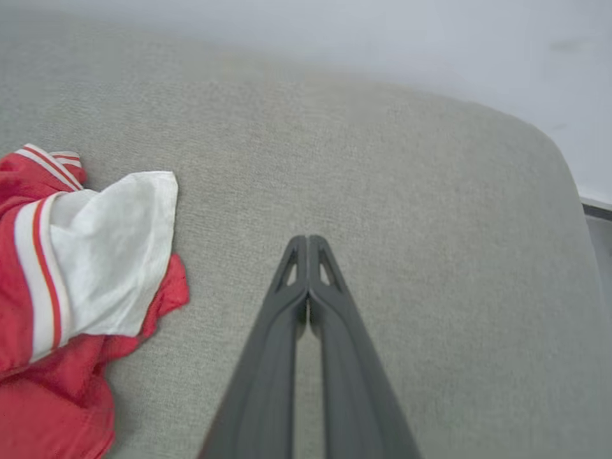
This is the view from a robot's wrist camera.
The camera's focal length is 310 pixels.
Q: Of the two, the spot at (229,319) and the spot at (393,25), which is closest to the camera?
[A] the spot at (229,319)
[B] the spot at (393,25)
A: A
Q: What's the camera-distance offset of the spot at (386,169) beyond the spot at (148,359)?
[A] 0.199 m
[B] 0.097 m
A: B
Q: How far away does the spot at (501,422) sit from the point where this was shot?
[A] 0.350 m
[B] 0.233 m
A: B
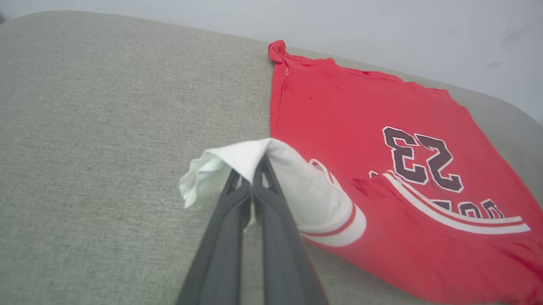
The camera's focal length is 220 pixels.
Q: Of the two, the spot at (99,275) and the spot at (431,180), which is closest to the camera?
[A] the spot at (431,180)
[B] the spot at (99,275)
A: B
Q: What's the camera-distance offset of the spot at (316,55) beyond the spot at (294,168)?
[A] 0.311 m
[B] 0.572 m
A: A
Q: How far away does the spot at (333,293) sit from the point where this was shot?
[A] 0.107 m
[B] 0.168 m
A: B
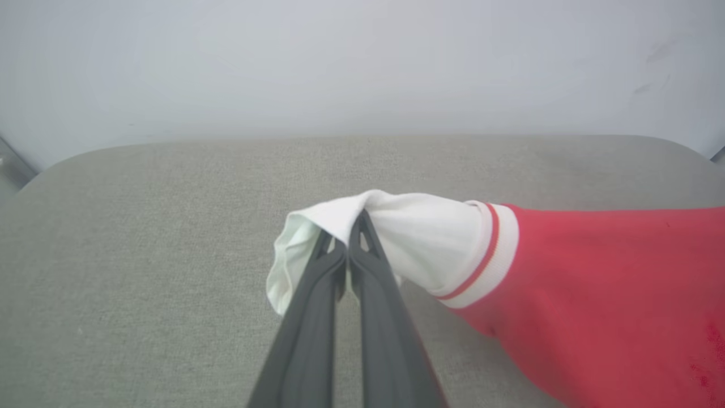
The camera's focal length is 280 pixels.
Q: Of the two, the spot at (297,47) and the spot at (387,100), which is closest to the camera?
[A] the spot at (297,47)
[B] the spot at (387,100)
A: A
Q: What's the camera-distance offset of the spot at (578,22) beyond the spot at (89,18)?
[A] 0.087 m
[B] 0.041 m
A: A
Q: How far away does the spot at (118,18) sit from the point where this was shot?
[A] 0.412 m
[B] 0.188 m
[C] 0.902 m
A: A
